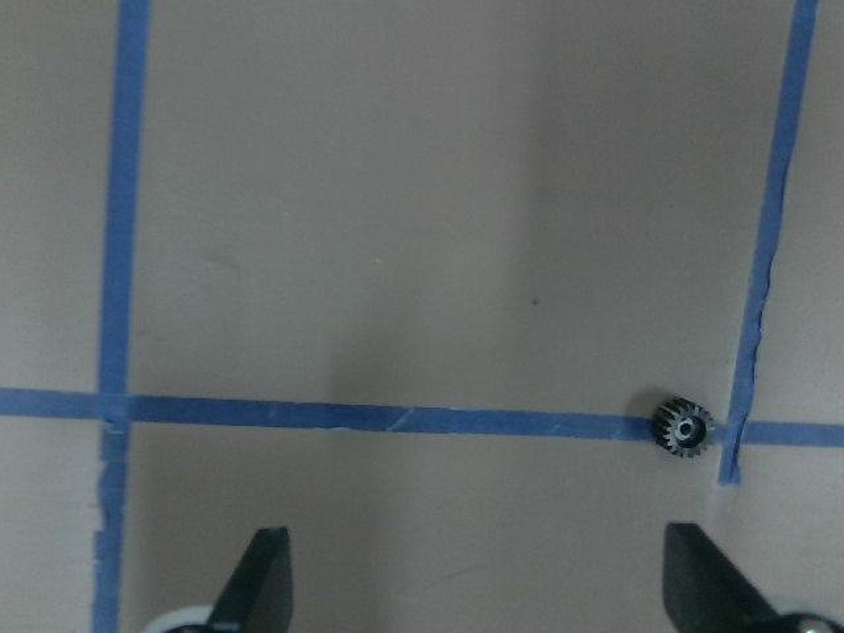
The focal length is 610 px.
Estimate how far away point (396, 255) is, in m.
0.208
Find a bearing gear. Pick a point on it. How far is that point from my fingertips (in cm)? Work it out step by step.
Where the fingertips would meet: pixel (472, 538), depth ≈ 16.0 cm
Bearing gear: pixel (683, 425), depth ≈ 22.4 cm
Ahead = object depth − fingertip depth = 22.4 − 16.0 = 6.4 cm
Right of the fingertips ≈ 8.2 cm
Down from the fingertips ≈ -1.8 cm
Straight-line distance = √(ahead² + right² + down²) = √(6.4² + 8.2² + (-1.8)²) = 10.6 cm
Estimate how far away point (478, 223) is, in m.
0.211
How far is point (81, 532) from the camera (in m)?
0.198
